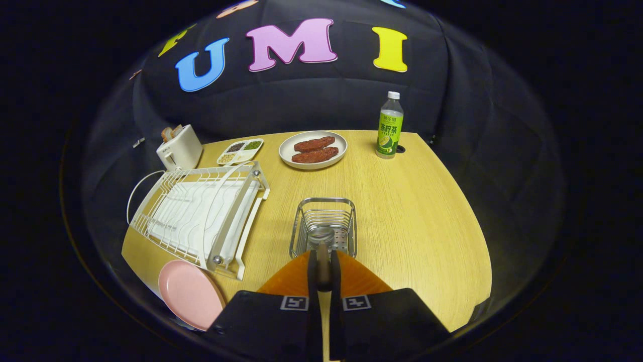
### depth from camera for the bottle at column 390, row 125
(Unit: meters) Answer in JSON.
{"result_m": 0.369}

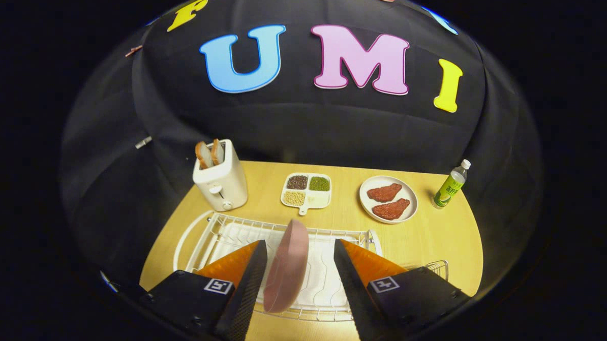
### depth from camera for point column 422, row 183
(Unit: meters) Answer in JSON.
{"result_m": 0.530}

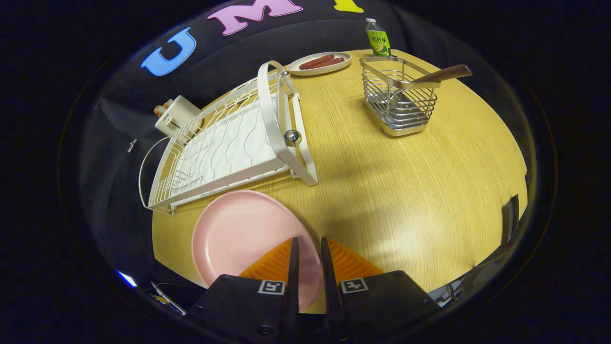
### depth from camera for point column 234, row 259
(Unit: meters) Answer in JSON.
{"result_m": 0.172}

